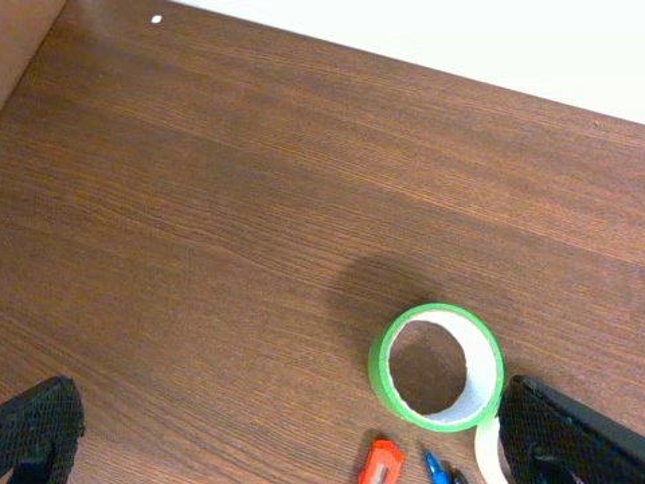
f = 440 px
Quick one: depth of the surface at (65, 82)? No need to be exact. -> 17 in
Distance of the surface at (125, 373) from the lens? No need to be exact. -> 14 in
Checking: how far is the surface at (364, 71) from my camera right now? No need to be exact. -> 18 in
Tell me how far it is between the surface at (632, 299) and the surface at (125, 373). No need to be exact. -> 17 in
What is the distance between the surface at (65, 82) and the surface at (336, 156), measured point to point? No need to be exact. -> 11 in
